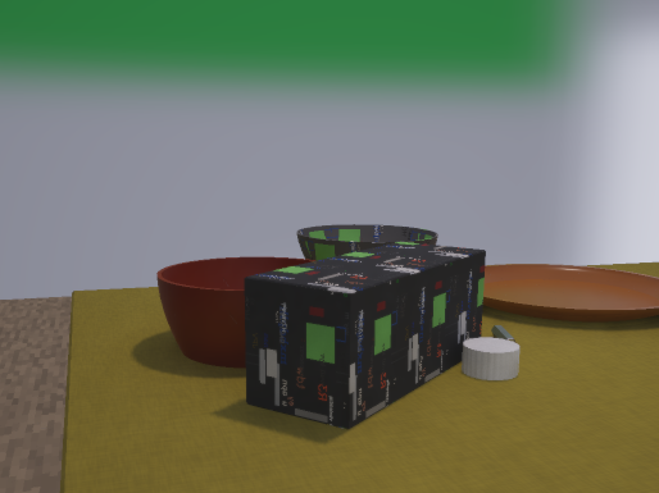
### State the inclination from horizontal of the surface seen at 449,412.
0°

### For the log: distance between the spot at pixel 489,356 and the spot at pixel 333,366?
12.2 cm

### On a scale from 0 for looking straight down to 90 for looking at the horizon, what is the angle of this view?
82°

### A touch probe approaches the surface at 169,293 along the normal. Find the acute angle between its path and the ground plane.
6°

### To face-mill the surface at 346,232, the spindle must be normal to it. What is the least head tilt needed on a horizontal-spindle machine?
15°

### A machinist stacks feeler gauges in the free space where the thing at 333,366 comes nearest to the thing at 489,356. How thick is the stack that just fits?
0.5 cm

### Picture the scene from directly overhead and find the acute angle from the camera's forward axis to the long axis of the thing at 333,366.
34°

